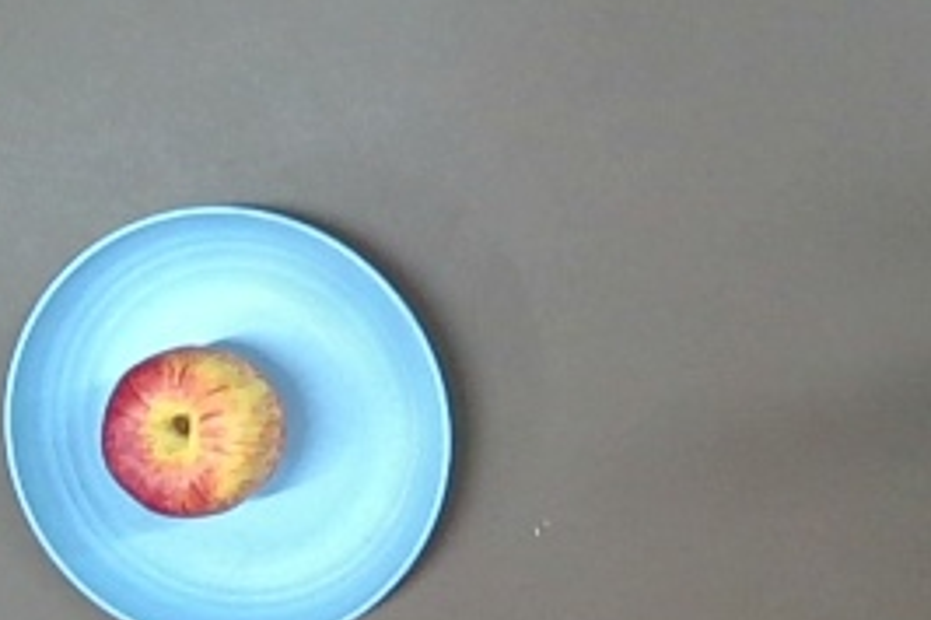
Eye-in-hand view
The blue plate at [274, 572] vs the apple: smaller in real life is the apple.
Looking at the image, the apple is positioned relative to the blue plate at [274, 572] in this vertical direction: up.
To be in the horizontal centre of the wrist-camera image, the apple would need to be nudged to the right.
